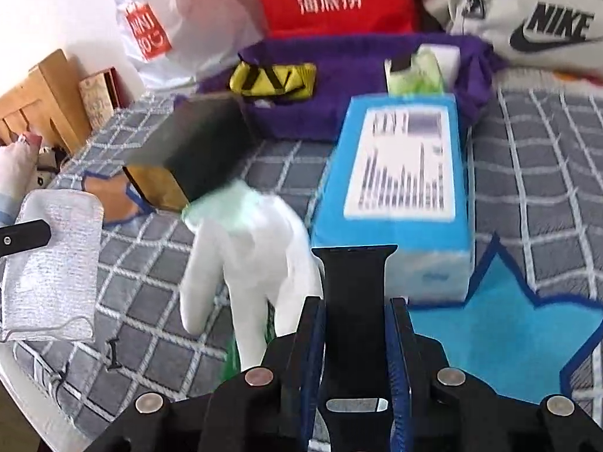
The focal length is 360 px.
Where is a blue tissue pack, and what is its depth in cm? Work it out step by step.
Position in the image: (405, 192)
Endpoints: (317, 202), (468, 197)
Size in pixels = sqrt((468 - 317)^2 + (202 - 197)^2) = 151 px
Actual size ≈ 9.0 cm
Distance from the camera = focal length * actual size / size in pixels = 360 * 9.0 / 151 = 21.5 cm
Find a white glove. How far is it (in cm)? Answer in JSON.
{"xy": [254, 263], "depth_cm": 24.5}
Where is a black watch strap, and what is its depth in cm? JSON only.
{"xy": [357, 280], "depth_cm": 11.8}
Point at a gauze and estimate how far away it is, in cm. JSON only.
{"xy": [52, 268], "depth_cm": 18.4}
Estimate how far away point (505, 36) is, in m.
0.40
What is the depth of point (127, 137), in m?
0.46
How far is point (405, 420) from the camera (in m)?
0.07
